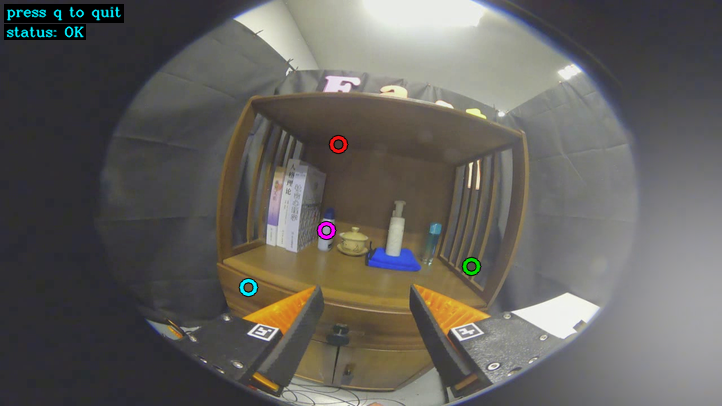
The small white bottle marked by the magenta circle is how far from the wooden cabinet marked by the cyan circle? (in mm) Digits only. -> 270
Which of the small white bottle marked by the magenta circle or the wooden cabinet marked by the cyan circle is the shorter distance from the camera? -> wooden cabinet
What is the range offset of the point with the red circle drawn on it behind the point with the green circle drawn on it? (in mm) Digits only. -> 169
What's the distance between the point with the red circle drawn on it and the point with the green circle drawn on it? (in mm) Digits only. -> 556
